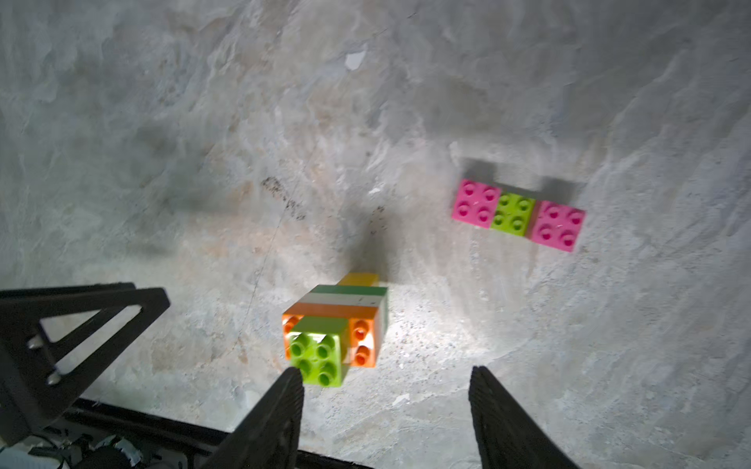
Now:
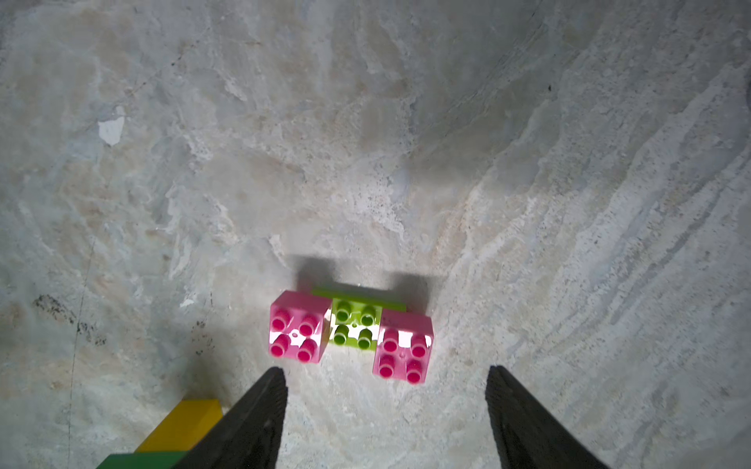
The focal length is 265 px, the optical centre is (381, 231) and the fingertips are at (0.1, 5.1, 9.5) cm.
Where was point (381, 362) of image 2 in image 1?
[540, 229]
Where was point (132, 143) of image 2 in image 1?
[366, 69]
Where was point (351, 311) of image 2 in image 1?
[510, 201]
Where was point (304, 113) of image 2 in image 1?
[495, 53]
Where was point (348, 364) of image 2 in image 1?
[492, 252]
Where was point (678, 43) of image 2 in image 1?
out of view
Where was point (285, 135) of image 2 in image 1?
[478, 68]
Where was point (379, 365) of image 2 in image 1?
[539, 231]
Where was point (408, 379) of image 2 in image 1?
[565, 243]
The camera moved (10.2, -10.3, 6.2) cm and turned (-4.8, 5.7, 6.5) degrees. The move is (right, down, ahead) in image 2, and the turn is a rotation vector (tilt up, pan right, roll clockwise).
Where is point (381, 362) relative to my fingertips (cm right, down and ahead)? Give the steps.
Match in image 1: (540, 229)
Lens distortion: small
Without the rotation = (540, 229) rotated by (4.8, -5.7, -6.5) degrees = (505, 192)
Disparity in y = 192 - 362 = -170 px
Pixels from centre = 192 - 231 = -39 px
Depth = (focal length × move down - pixels from centre × move ahead) / disparity = (265 × (-10.3) - (-39) × 6.2) / (-170) = (-2729.5 - (-241.8)) / (-170) = -2487.7 / (-170) = 14.6 cm
Right of the camera ≈ 0.0 cm
Down from the camera ≈ 6.8 cm
From the fingertips = (right, down, depth) - fingertips = (0.0, 6.8, 14.6) - (0.1, 5.1, 9.5) = (-0.1, 1.7, 5.1) cm
Between the fingers? no
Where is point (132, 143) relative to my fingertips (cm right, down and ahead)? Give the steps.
Match in image 1: (366, 69)
Lens distortion: small
Without the rotation = (366, 69) rotated by (4.8, -5.7, -6.5) degrees = (317, 39)
Disparity in x = 317 - 132 = 185 px
Pixels from centre = 317 - 381 = -64 px
Depth = (focal length × move right - pixels from centre × move ahead) / disparity = (265 × 10.2 - (-64) × 6.2) / 185 = (2703 - (-396.8)) / 185 = 3099.8 / 185 = 16.8 cm
Right of the camera ≈ -15.9 cm
Down from the camera ≈ -5.2 cm
From the fingertips = (right, down, depth) - fingertips = (-15.9, -5.2, 16.8) - (0.1, 5.1, 9.5) = (-16.0, -10.3, 7.3) cm
Between the fingers? no
